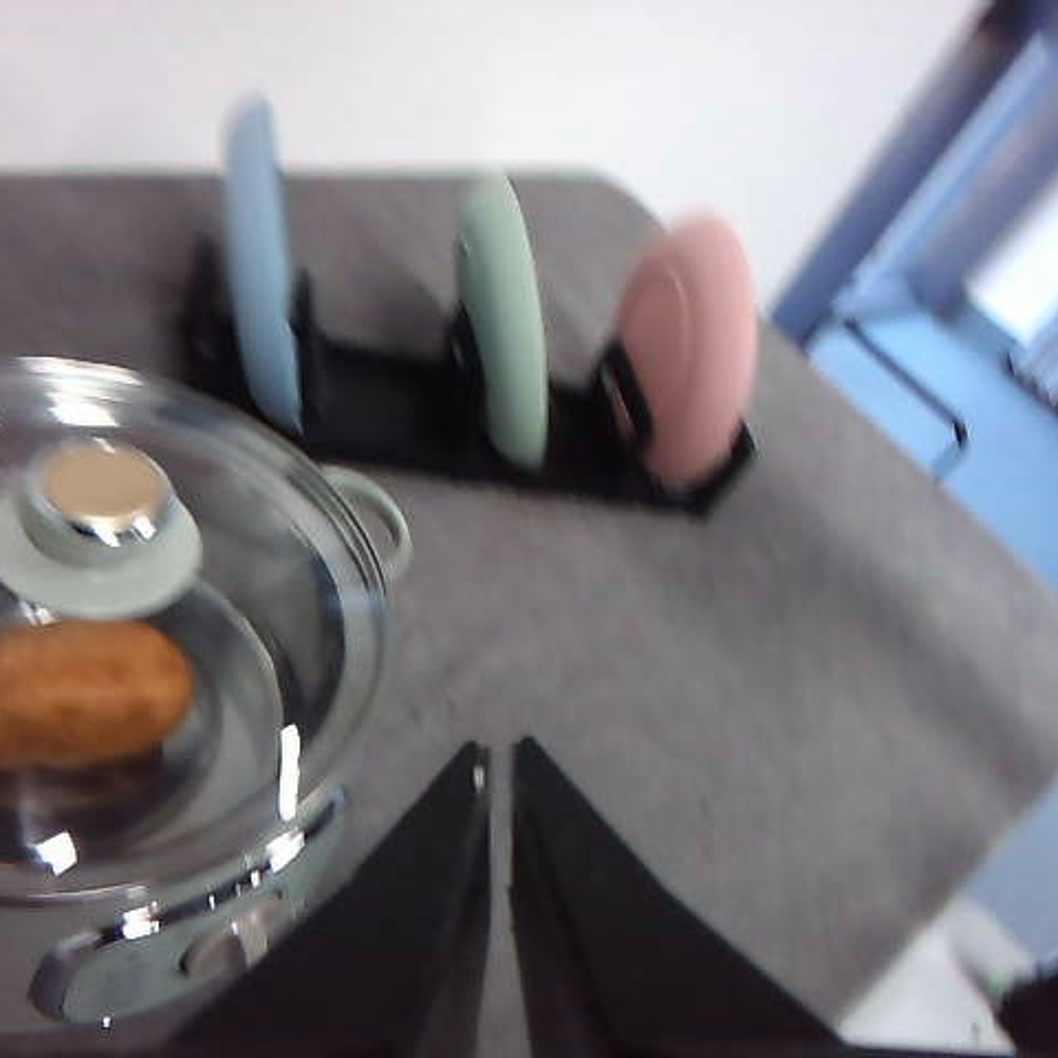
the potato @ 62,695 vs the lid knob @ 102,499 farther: potato
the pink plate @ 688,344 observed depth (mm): 678
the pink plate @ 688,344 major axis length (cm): 16.8
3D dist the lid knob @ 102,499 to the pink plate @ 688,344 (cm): 44.3
